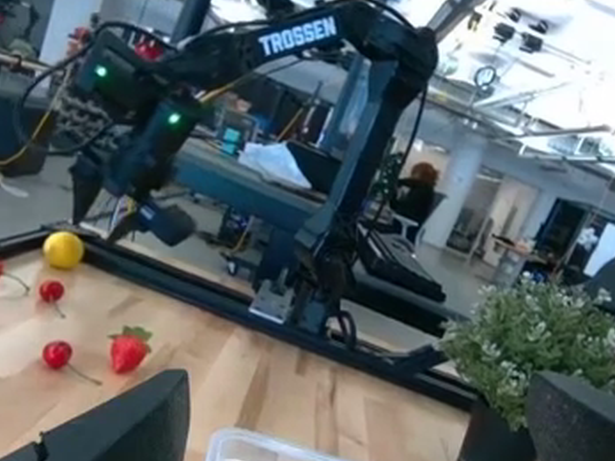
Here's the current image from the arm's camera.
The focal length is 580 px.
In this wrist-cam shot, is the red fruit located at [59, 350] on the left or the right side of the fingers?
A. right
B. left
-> B
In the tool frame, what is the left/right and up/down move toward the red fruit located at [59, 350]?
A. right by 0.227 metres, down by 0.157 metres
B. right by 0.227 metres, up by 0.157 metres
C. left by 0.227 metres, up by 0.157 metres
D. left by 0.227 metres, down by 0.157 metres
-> D
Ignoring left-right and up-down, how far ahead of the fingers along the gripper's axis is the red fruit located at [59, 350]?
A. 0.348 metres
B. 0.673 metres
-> A
